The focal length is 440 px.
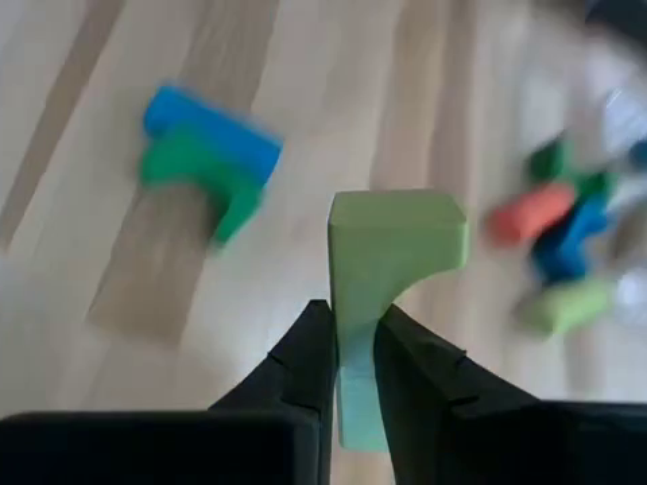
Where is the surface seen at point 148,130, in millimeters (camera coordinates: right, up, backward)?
(-95, 61, -236)

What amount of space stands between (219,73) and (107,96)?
0.068 metres

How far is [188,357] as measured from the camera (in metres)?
0.220

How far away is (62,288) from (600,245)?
389mm

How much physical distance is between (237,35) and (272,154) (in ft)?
0.306

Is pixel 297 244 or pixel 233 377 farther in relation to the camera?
pixel 297 244

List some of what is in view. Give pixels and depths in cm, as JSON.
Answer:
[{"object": "light-green block", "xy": [392, 249], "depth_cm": 9.0}]

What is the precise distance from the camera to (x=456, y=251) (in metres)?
0.088

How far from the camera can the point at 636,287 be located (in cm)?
36.6

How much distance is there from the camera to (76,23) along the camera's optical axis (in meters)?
0.244

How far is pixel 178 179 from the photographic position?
0.786 ft

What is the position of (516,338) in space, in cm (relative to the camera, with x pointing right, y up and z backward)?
(13.4, -6.7, -30.5)

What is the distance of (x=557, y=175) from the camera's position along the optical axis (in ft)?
1.093

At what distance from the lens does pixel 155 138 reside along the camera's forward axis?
24.3cm

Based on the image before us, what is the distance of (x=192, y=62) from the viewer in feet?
0.872

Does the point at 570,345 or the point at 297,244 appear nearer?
the point at 297,244

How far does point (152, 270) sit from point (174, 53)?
0.135 meters

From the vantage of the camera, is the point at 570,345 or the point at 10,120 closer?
the point at 10,120
